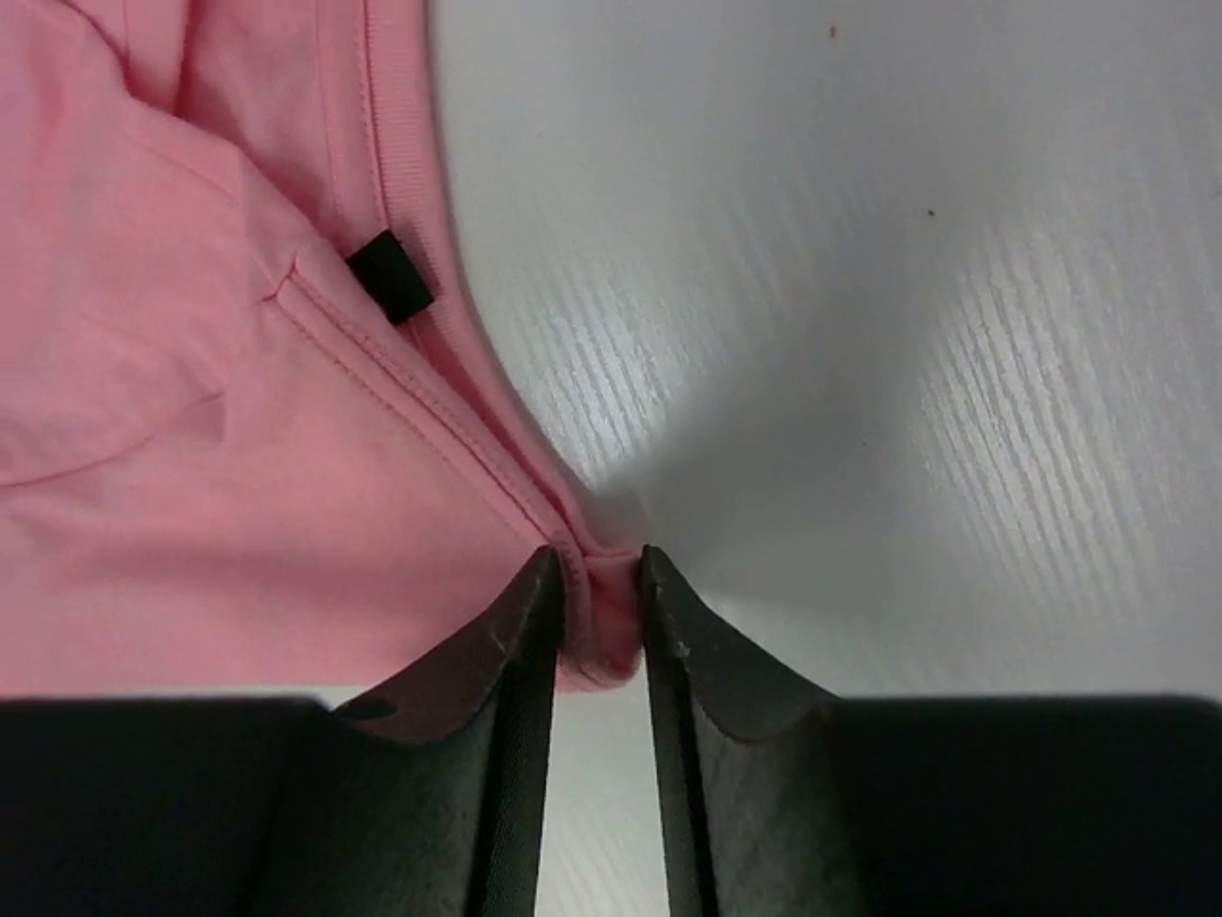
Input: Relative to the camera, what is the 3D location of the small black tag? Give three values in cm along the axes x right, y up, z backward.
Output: -4.3, 3.7, -14.3
